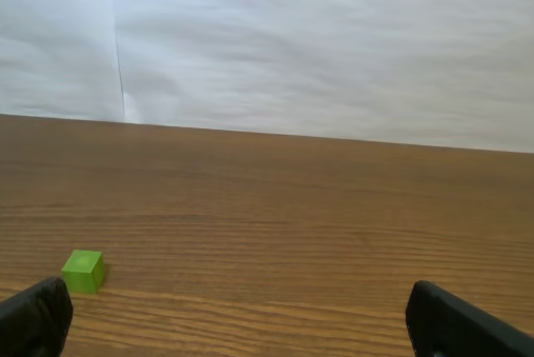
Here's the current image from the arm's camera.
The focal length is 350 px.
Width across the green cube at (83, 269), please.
3.4 cm
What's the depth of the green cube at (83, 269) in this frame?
30.1 cm
